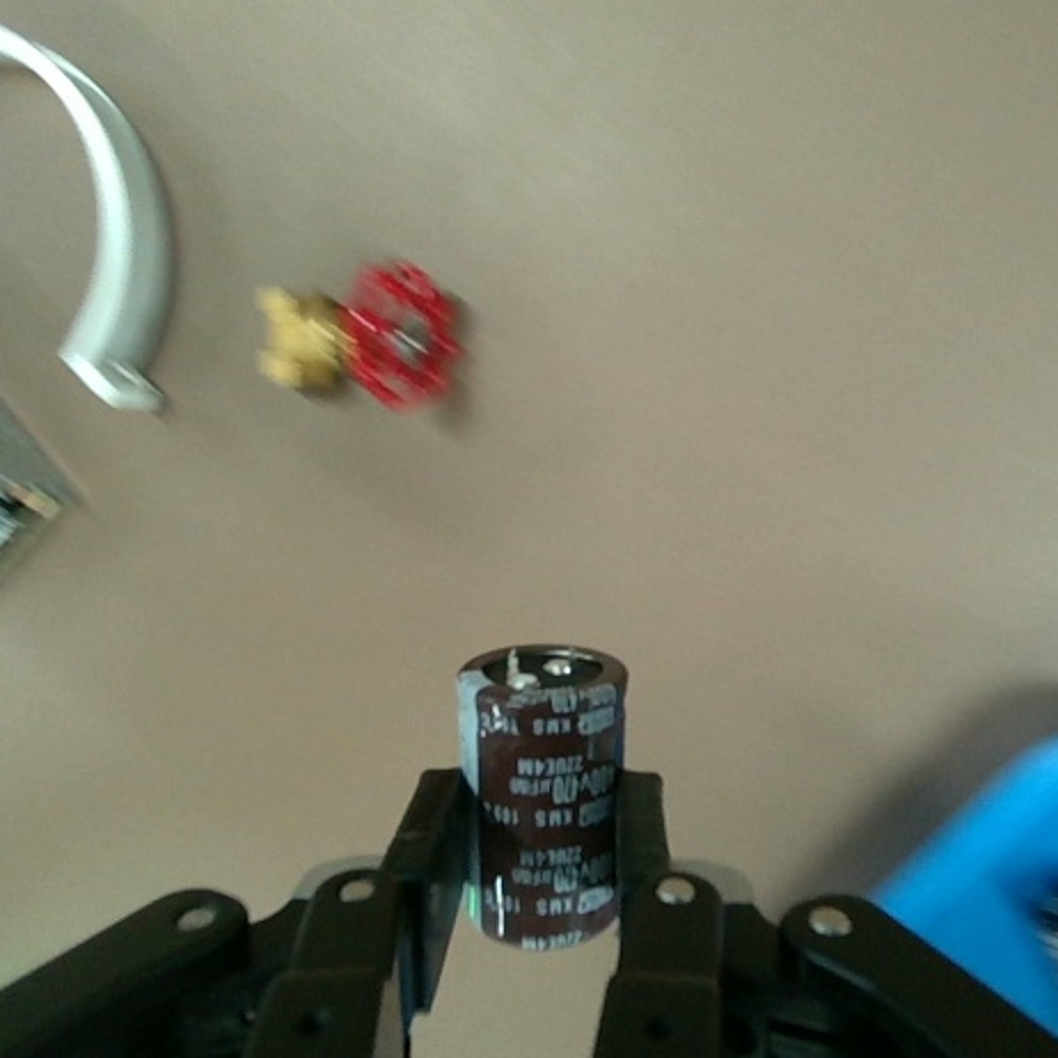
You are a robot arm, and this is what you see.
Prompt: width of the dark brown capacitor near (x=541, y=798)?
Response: 2.3 cm

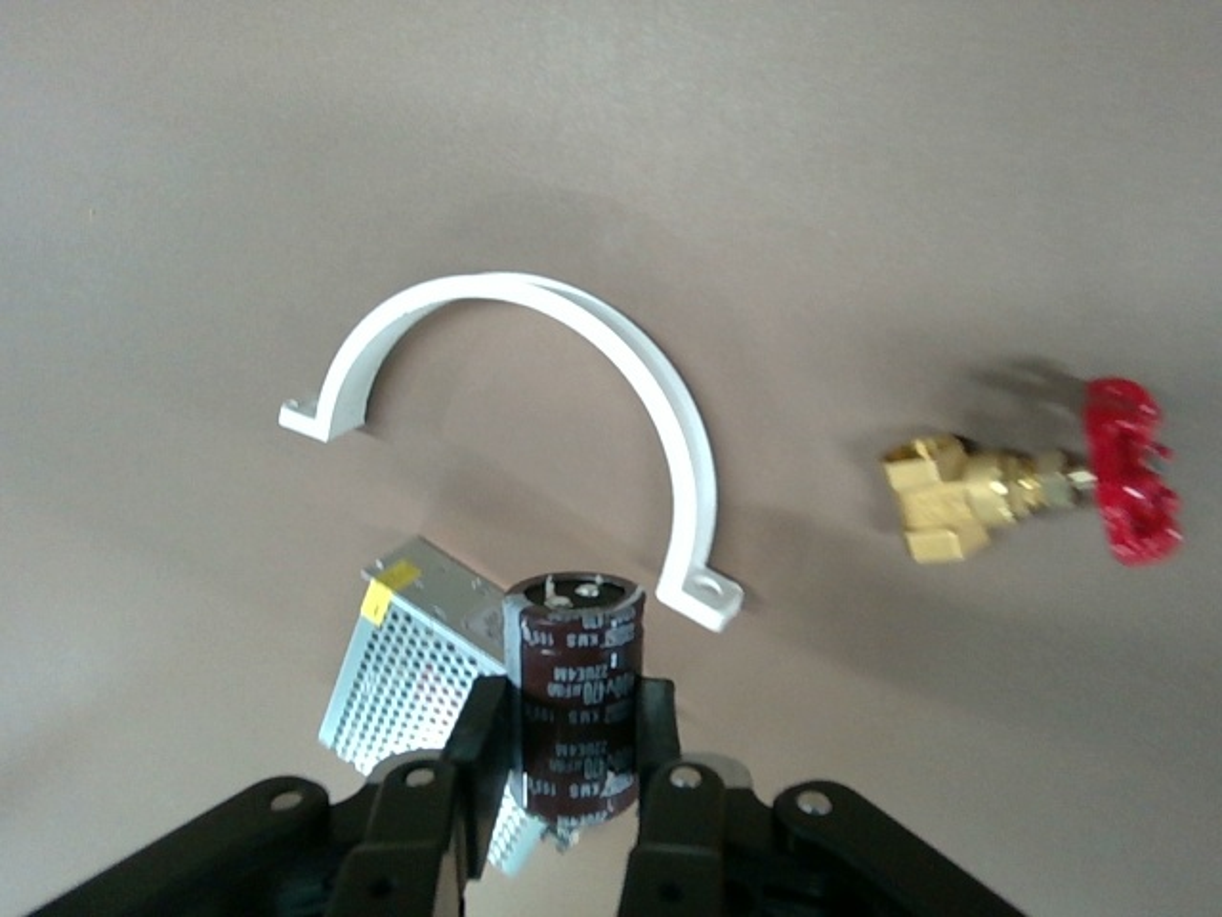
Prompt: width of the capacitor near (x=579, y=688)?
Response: 2.3 cm

